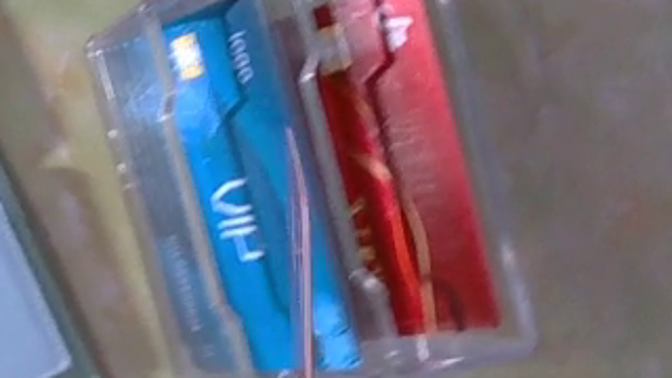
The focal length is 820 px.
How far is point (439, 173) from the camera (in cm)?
19.0
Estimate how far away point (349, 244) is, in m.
0.196
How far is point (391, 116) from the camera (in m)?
0.193
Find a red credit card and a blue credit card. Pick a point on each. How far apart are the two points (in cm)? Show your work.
Red credit card: pixel (387, 101), depth ≈ 19.2 cm
Blue credit card: pixel (234, 108), depth ≈ 20.2 cm
Offset in the image plane ≈ 3.7 cm
Depth offset = 20.2 − 19.2 = 1.0 cm
Straight-line distance = √(offset in the image plane² + depth offset²) = √(3.7² + 1.0²) = 3.8 cm
